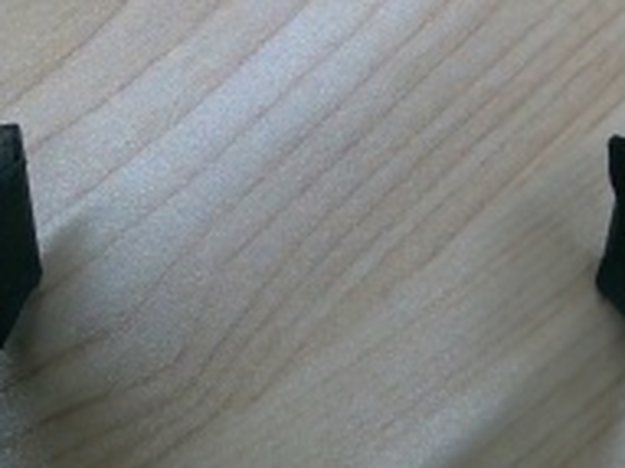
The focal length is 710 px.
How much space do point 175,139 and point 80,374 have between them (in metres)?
0.036

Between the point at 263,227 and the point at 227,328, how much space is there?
0.015 metres

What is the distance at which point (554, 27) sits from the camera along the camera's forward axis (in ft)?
0.382

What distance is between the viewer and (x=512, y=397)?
0.314 ft

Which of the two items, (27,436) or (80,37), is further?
(80,37)

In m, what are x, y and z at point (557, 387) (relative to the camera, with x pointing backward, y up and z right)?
(-0.097, -0.020, 0.032)

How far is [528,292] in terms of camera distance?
0.331ft

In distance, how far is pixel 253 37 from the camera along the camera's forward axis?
4.43 inches

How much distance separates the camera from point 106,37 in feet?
0.364

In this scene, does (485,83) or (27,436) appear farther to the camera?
(485,83)

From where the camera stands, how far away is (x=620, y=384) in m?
0.097

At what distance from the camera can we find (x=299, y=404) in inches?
3.69

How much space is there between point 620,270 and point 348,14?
5.7cm

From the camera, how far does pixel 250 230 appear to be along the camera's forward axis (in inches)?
3.99

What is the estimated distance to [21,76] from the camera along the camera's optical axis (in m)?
0.108

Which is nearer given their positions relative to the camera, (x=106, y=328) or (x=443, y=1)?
(x=106, y=328)

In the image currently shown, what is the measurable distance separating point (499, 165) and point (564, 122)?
1.3cm

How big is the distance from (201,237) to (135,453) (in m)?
0.030

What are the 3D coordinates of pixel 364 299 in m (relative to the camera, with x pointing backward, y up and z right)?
(-0.099, -0.009, 0.007)

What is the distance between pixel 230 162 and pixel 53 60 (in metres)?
0.034

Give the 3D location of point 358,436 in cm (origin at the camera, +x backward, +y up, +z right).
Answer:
(-9.3, -2.6, 0.6)
